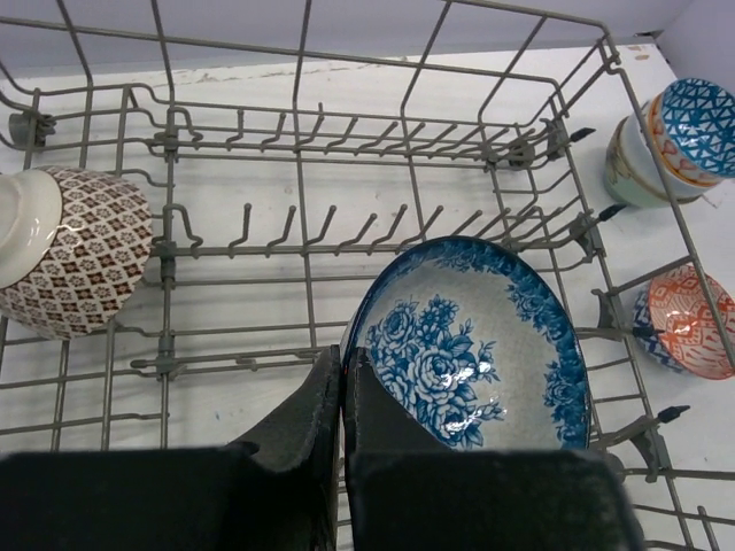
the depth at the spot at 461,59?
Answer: 565 mm
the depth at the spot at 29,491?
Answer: 32 mm
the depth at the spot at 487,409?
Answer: 184 mm
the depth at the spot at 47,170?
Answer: 265 mm
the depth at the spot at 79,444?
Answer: 314 mm
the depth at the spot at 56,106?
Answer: 393 mm
